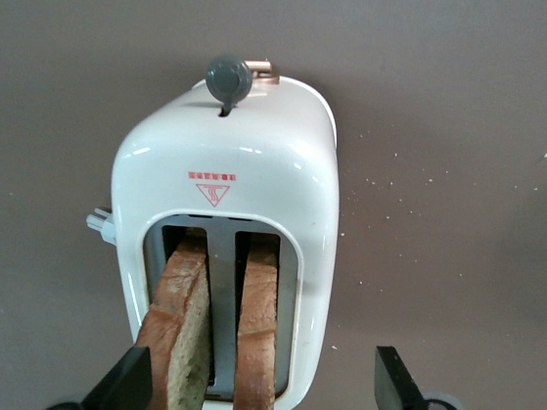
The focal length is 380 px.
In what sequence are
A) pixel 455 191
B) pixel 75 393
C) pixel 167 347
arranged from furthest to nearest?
pixel 75 393, pixel 455 191, pixel 167 347

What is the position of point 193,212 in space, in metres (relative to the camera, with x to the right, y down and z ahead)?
(-0.043, 0.004, 0.204)

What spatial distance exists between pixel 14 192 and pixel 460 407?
591 millimetres

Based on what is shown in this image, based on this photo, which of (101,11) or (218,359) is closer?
(218,359)

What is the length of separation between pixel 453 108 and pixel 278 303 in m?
0.230

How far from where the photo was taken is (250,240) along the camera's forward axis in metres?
0.227

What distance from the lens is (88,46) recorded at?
0.330 metres

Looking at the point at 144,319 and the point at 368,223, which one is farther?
the point at 368,223

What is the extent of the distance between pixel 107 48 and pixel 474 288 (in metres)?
0.429

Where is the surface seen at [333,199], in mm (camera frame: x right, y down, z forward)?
(32, -3, 202)

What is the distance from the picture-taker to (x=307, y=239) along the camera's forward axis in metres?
0.204

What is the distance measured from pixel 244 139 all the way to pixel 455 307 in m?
0.347

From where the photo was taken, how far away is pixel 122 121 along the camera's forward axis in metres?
0.355

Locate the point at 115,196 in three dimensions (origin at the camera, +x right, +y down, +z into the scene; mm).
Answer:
(-84, -5, 206)

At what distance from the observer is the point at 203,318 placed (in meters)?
0.227

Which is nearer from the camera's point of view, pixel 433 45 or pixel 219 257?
pixel 219 257

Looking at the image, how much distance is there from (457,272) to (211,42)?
331 millimetres

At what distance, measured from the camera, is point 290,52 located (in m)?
0.316

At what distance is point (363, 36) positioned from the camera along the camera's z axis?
306mm

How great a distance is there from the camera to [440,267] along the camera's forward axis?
0.393 meters

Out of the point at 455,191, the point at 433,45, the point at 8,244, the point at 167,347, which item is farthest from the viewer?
the point at 8,244

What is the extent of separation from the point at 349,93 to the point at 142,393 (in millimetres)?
274

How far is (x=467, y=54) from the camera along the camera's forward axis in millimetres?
303
